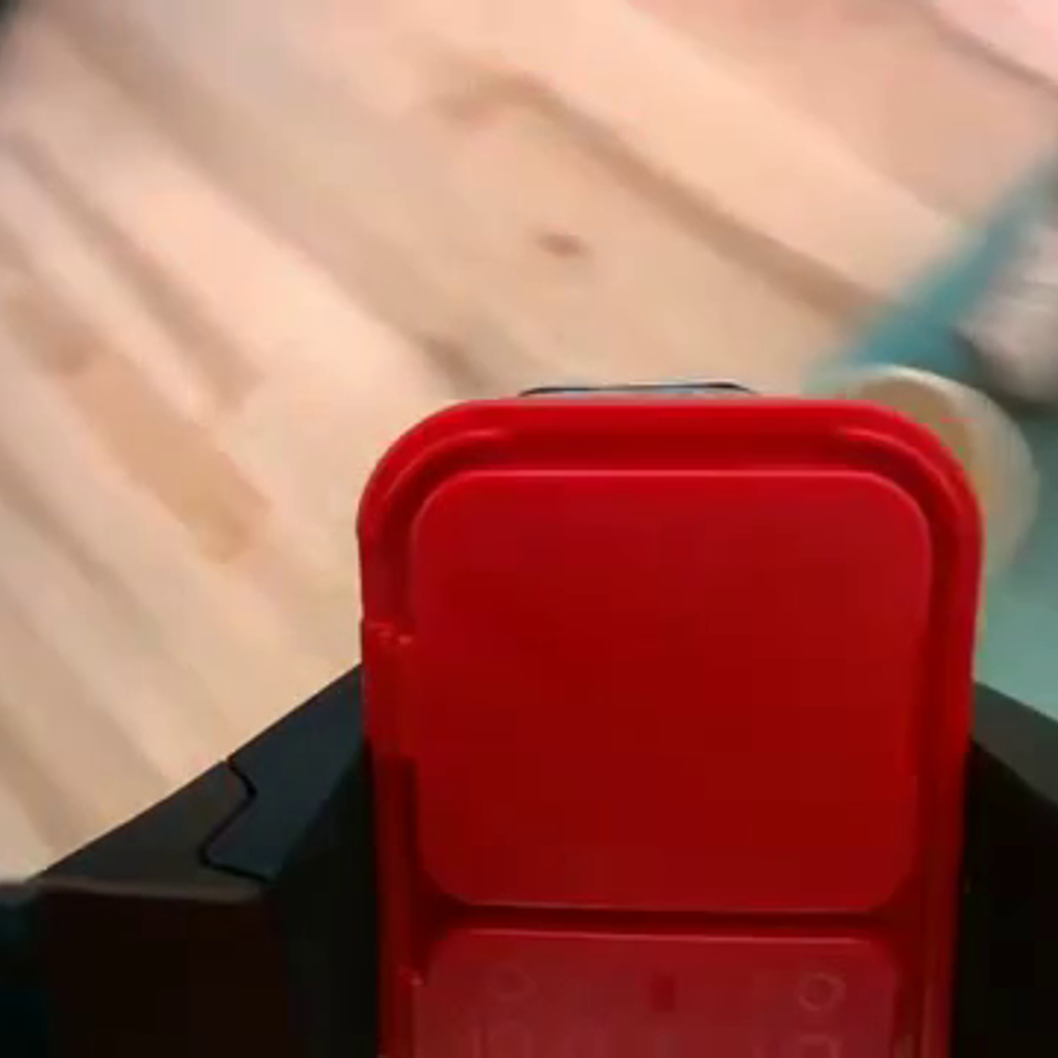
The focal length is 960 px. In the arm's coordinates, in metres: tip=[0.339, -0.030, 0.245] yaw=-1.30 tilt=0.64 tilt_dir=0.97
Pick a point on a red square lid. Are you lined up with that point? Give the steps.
Red square lid: pixel (395, 733)
Going straight down, the gripper lands at: (652, 686)
Offset right in the image ≈ -0.007 m
Offset up in the image ≈ -0.001 m
Image right, in the arm's axes = (cos(yaw), sin(yaw)) = (cos(-1.30), sin(-1.30)) = (0.267, -0.964)
Image up, in the arm's axes = (-sin(yaw), cos(yaw)) = (0.964, 0.267)
Move = offset right × image right + offset up × image up = -0.007 × (0.267, -0.964) + (-0.001) × (0.964, 0.267) = (-0.003, 0.006) m
New position = tip + move = (0.339, -0.030) + (-0.003, 0.006) = (0.336, -0.024) m
Length of the move = √((-0.003)² + 0.006²) = 0.007 m
Lined up (within 0.02 m)? 0.007 < 0.02, so yes
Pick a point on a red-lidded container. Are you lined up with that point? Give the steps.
Red-lidded container: pixel (671, 692)
Going straight down, the gripper lands at: (652, 686)
Offset right in the image ≈ 0.014 m
Offset up in the image ≈ 0.002 m
Image right, in the arm's axes = (cos(yaw), sin(yaw)) = (cos(-1.30), sin(-1.30)) = (0.267, -0.964)
Image up, in the arm's axes = (-sin(yaw), cos(yaw)) = (0.964, 0.267)
Move = offset right × image right + offset up × image up = 0.014 × (0.267, -0.964) + 0.002 × (0.964, 0.267) = (0.006, -0.013) m
New position = tip + move = (0.339, -0.030) + (0.006, -0.013) = (0.345, -0.043) m
Length of the move = √(0.006² + (-0.013)²) = 0.014 m
Lined up (within 0.02 m)? 0.014 < 0.02, so yes
